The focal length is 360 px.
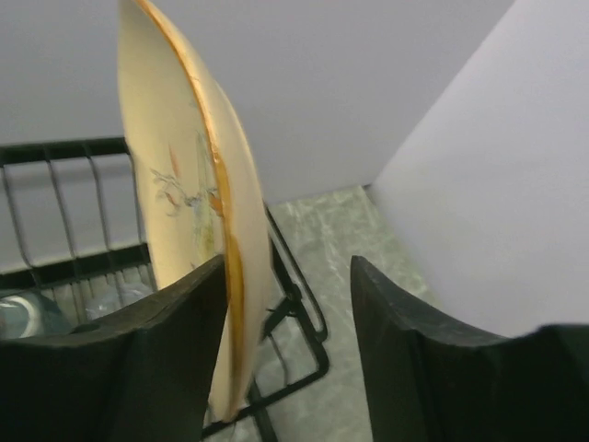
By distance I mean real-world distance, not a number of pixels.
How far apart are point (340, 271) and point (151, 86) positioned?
1.393ft

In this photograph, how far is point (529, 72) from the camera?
436 mm

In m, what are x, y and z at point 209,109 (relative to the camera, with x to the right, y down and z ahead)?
(-0.025, -0.029, 0.096)

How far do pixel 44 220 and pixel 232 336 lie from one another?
374 millimetres

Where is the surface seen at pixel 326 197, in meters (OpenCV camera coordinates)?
(0.043, -0.037, 0.638)

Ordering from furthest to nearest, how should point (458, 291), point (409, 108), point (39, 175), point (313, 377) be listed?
point (458, 291)
point (409, 108)
point (39, 175)
point (313, 377)

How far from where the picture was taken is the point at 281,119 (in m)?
0.425

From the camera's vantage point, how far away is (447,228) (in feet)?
1.915

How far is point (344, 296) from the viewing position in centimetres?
54.0

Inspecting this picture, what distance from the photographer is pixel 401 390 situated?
0.073 metres

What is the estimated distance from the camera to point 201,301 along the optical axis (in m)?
0.109

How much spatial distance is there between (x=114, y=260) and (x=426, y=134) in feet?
1.578

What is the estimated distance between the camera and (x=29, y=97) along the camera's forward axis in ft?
0.887

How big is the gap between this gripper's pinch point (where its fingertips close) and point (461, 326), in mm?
82

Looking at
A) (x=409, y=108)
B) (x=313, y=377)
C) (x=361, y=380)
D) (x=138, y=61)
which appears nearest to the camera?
(x=138, y=61)

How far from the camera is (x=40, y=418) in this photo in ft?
0.160

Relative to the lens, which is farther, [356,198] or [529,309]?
[356,198]

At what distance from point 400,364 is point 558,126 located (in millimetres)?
473

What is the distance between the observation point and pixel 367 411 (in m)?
0.458

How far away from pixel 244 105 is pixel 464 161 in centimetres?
34.1

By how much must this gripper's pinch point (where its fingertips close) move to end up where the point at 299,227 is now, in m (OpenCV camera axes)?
(0.002, -0.004, 0.432)

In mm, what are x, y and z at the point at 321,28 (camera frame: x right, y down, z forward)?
(19, -181, 341)

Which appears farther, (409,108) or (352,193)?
(352,193)

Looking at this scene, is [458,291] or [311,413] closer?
[311,413]

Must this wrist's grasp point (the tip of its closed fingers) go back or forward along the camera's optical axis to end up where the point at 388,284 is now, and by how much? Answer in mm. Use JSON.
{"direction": "back", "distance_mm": 41}

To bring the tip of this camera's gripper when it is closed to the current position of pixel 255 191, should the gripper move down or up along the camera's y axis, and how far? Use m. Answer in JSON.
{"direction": "up", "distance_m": 0.027}

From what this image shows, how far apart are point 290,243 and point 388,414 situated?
47.6 cm
